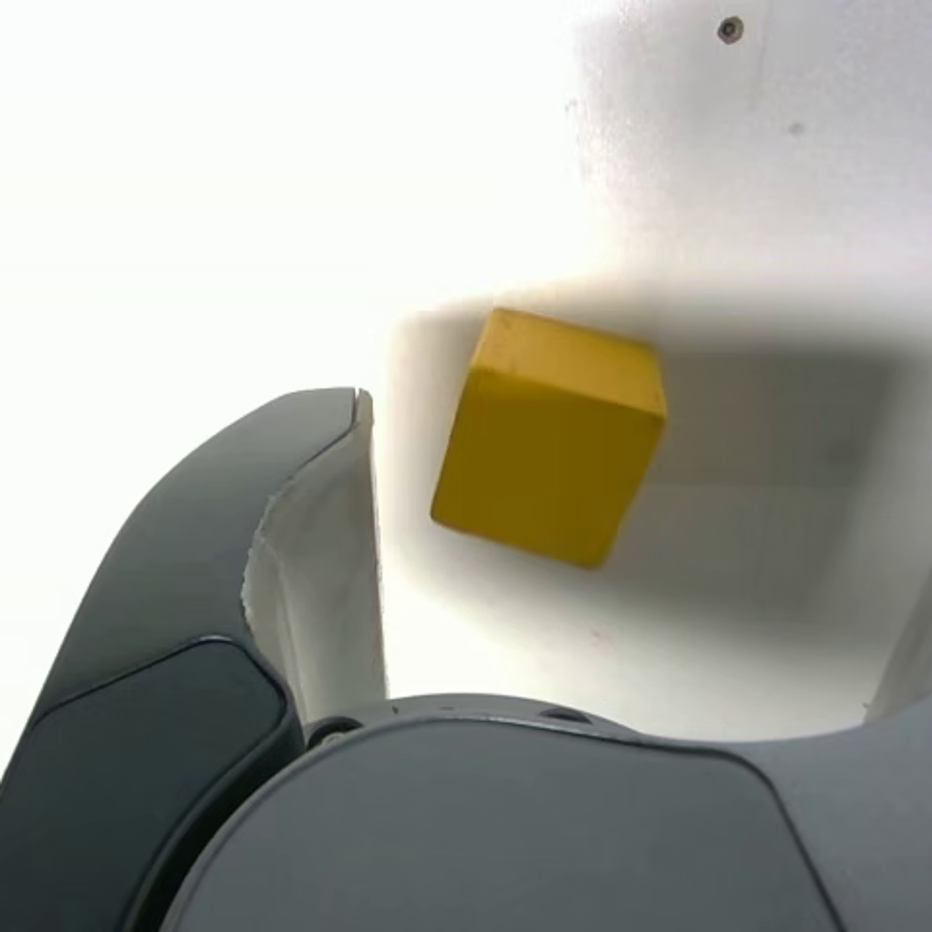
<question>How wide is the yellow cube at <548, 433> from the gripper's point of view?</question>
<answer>approx. 1.6 in</answer>
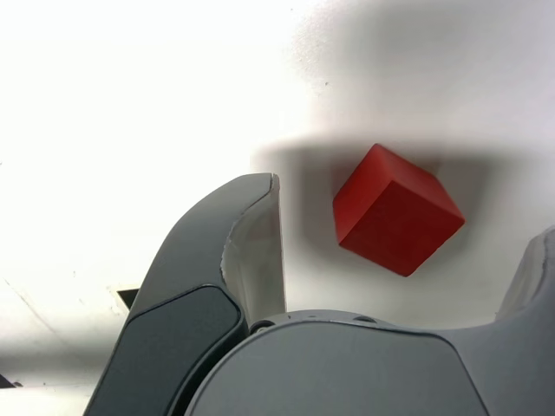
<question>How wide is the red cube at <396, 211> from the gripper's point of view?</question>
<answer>approx. 2.2 in</answer>
